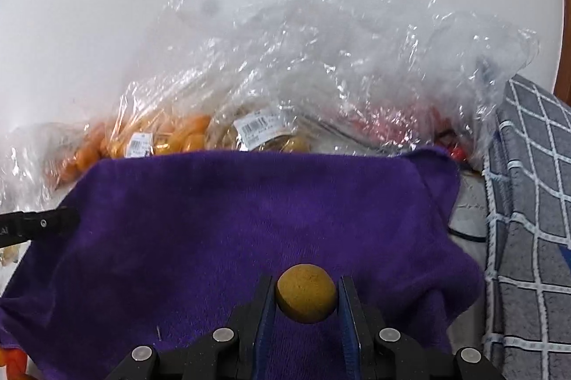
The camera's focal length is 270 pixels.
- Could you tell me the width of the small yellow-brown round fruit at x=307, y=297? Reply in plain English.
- Just about 25 mm.
